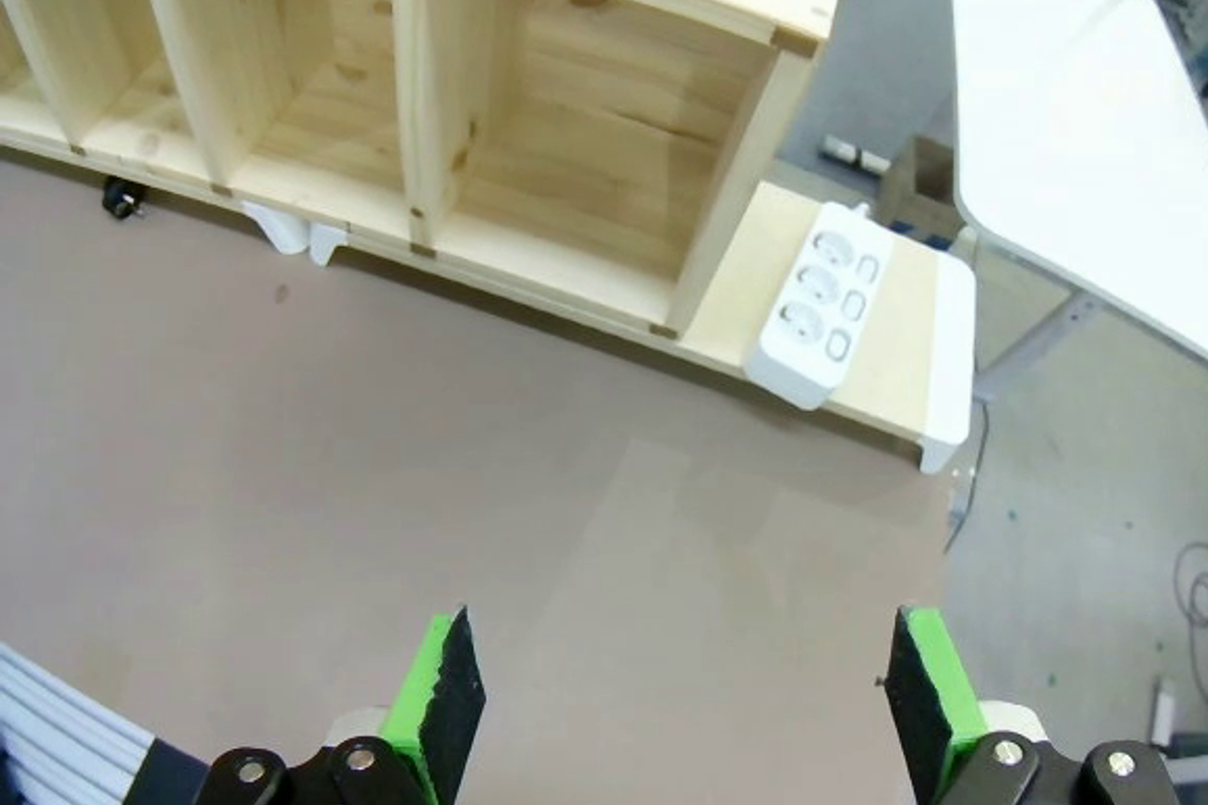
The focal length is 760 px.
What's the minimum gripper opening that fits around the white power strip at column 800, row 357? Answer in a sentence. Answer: To fit around the white power strip at column 800, row 357, the fingers should spread 2.7 inches.
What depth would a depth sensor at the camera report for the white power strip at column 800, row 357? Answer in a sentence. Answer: The white power strip at column 800, row 357 has a depth from the camera of 20.9 inches.
